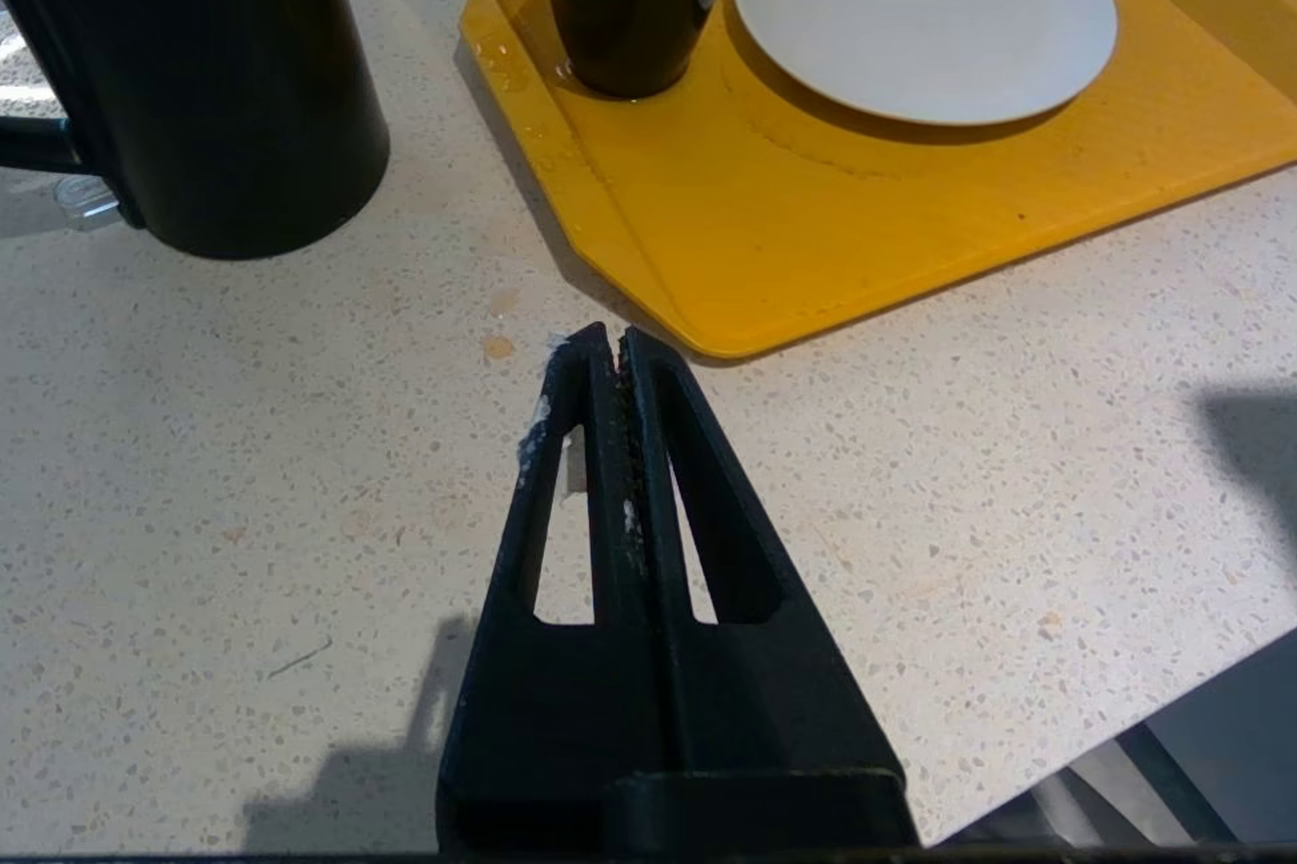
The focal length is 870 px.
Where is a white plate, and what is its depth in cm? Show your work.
Position in the image: (927, 8)
Edges: (740, 14), (1116, 14)
Apparent span = 1116 - 740 = 376 px
True span: about 19.8 cm
Distance = focal length * true span / apparent span = 870 * 19.8 / 376 = 45.8 cm
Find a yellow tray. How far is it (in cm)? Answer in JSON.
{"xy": [773, 212], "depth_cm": 41.8}
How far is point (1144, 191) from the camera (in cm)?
41.9
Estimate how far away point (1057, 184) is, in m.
0.42
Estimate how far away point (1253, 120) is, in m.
0.44
